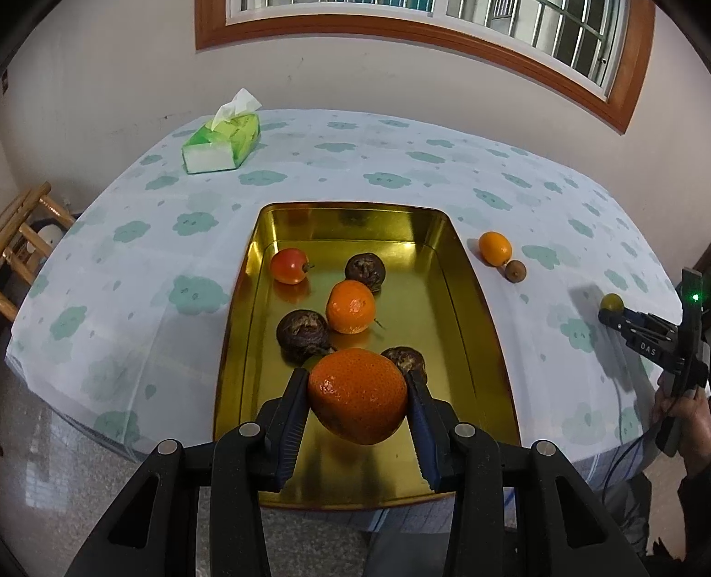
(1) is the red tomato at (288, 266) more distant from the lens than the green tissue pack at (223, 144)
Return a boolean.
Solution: false
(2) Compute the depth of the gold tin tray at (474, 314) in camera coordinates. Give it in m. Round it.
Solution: roughly 0.20 metres
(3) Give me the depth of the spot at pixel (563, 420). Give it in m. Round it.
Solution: roughly 0.18 metres
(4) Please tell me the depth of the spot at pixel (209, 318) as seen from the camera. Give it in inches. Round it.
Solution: roughly 9 inches
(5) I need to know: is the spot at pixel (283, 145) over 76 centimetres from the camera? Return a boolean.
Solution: false
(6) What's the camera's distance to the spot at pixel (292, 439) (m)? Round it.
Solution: roughly 0.08 metres
